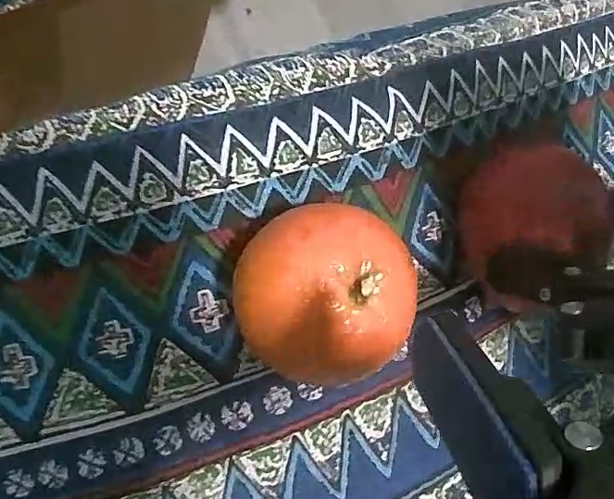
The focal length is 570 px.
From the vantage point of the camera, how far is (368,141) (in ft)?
0.751

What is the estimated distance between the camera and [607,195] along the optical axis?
22.2cm

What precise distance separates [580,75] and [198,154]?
8.93 inches

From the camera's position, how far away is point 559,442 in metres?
0.081

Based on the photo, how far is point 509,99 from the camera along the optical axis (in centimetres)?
26.5

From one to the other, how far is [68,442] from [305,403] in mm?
91

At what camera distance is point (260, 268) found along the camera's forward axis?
180mm

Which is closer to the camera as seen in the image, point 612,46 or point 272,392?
point 272,392

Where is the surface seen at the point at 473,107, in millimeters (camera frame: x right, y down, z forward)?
(80, -63, 254)

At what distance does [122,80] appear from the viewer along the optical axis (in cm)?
44.7

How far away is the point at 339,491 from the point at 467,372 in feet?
0.465

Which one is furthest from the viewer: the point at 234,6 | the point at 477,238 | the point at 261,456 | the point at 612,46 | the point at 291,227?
the point at 234,6

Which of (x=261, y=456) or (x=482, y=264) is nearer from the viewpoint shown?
(x=261, y=456)

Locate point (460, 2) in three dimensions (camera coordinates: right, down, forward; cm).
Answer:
(25.5, -37.0, 80.7)

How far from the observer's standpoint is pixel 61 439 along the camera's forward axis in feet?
0.595

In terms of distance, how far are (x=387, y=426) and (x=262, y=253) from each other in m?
0.102

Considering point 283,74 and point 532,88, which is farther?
point 532,88

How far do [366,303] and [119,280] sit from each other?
8.8cm

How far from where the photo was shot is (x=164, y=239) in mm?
202

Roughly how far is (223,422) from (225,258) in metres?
0.063

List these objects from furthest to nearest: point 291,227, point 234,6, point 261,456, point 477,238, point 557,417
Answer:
point 234,6 → point 557,417 → point 477,238 → point 261,456 → point 291,227

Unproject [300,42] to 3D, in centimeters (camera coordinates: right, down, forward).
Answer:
(-0.3, -26.1, 68.9)

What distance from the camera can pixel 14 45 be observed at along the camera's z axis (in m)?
0.304
